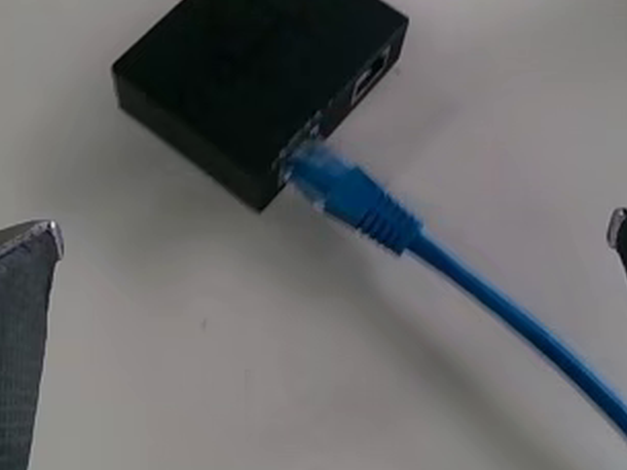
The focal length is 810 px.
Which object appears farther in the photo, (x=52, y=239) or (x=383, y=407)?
(x=383, y=407)

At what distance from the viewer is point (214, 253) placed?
0.616ft

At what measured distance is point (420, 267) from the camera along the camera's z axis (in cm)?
19.0

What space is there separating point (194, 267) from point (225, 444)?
4.0cm

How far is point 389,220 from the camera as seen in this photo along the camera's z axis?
180mm

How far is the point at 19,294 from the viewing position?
8.7 centimetres

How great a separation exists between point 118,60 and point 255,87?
0.033 m

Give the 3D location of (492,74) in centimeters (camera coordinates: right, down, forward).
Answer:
(4.7, -4.2, 21.4)

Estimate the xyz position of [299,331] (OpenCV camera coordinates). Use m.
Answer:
(-0.003, 0.021, 0.182)

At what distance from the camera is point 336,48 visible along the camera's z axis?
191mm

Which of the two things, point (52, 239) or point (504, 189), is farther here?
point (504, 189)

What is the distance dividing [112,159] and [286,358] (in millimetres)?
64

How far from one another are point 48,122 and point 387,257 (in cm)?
8.9

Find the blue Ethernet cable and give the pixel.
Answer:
(504, 308)

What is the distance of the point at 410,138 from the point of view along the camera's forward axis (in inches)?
8.08

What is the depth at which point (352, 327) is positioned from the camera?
183mm

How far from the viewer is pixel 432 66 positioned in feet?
0.703
